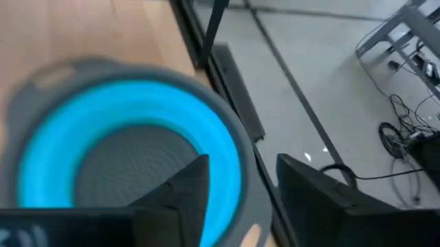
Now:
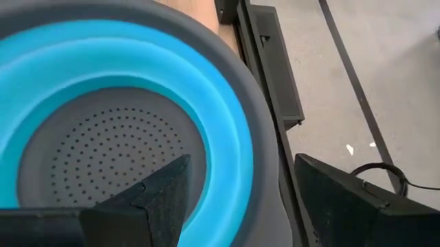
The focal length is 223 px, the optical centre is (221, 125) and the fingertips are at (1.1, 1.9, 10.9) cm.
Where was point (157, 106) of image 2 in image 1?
[163, 135]
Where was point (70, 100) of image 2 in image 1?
[103, 138]
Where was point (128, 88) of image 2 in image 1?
[142, 125]
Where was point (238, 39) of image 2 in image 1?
[209, 79]
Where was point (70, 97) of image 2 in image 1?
[103, 134]
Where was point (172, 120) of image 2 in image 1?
[175, 144]
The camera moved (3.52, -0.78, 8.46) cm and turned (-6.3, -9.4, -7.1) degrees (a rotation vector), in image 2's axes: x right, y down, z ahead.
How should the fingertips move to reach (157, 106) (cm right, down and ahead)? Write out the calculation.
Match in image 1: (163, 135)
Lens distortion: small
With the camera's turn undone = (163, 135) rotated by (6.3, 9.4, 7.1) degrees = (201, 106)
Parallax in x = 201 - 157 = 44 px
Pixels from centre = 201 - 221 = -20 px
Depth = (focal length · move right - pixels from centre · move ahead) / parallax = (223 · 3.52 - (-20) · 8.46) / 44 = (784.96 - (-169.2)) / 44 = 954.16 / 44 = 21.7 cm
Right of the camera = (x - centre x) · depth / focal length = (157 - 221) · 21.7 / 223 = -6.2 cm
Down from the camera = (y - centre y) · depth / focal length = (106 - 125) · 21.7 / 223 = -1.8 cm
From the fingertips = (right, down, depth) - fingertips = (-6.2, -1.8, 21.7) - (1.1, 1.9, 10.9) = (-7.3, -3.7, 10.8) cm
Between the fingers? no
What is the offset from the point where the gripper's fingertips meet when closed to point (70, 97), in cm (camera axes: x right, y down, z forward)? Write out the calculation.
Match in image 1: (103, 134)
Lens distortion: small
With the camera's turn undone = (103, 134) rotated by (6.3, 9.4, 7.1) degrees = (147, 98)
Parallax in x = 147 - 70 = 77 px
Pixels from centre = 147 - 221 = -74 px
Depth = (focal length · move right - pixels from centre · move ahead) / parallax = (223 · 3.52 - (-74) · 8.46) / 77 = (784.96 - (-626.04)) / 77 = 1411 / 77 = 18.3 cm
Right of the camera ≈ -12.6 cm
Down from the camera ≈ -2.3 cm
From the fingertips = (right, down, depth) - fingertips = (-12.6, -2.3, 18.3) - (1.1, 1.9, 10.9) = (-13.7, -4.2, 7.4) cm
Between the fingers? no
